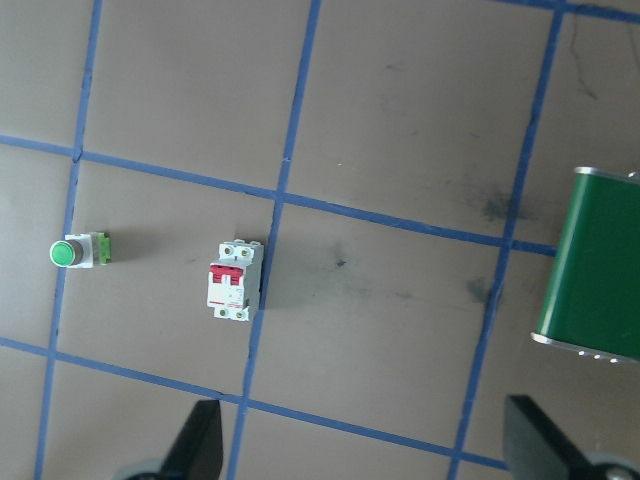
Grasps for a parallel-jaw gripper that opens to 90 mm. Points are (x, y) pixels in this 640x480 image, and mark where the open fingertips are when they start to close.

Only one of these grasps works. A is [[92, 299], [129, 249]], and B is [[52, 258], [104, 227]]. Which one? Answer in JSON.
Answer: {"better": "B", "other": "misses"}

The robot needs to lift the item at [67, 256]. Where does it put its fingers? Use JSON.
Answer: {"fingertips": [[73, 222], [80, 278]]}

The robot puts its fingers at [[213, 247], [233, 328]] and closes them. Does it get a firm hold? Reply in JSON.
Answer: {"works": true}

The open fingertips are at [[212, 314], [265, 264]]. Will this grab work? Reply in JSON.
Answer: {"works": true}

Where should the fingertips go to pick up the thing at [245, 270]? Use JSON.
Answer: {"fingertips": [[199, 270], [271, 293]]}

